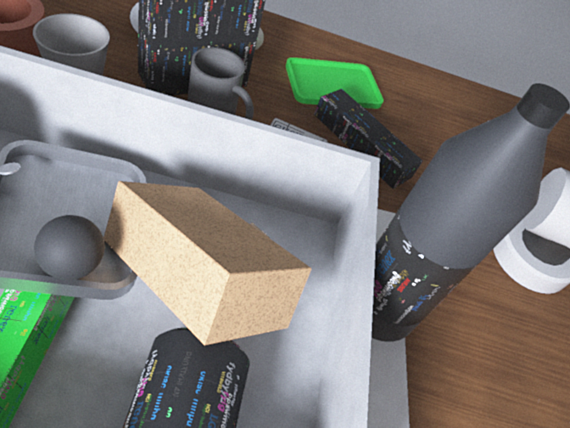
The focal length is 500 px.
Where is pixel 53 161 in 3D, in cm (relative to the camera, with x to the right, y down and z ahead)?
(-24.7, -5.6, 53.1)

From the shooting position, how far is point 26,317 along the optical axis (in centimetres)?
42.9

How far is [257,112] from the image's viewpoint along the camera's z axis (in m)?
0.743

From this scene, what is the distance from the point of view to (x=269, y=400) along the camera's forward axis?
47.9cm

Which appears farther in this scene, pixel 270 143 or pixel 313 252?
pixel 313 252

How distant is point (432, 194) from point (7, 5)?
66.7 centimetres

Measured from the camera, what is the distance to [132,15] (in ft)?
2.596

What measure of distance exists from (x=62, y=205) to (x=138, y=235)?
108mm

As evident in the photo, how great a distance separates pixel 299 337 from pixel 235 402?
138 millimetres

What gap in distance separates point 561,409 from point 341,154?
37.7 centimetres

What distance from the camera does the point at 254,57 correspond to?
0.829 metres

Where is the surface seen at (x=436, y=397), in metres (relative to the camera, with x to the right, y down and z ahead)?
(0.161, 0.195, 0.527)

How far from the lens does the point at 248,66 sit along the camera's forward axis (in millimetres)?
744

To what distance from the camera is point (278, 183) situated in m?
0.598

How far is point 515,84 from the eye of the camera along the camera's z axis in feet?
8.056

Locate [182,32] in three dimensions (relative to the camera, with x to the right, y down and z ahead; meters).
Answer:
(-0.133, -0.236, 0.646)

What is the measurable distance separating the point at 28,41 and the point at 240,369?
0.549 m

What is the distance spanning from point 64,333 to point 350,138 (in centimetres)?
46.0

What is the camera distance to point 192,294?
0.396 m
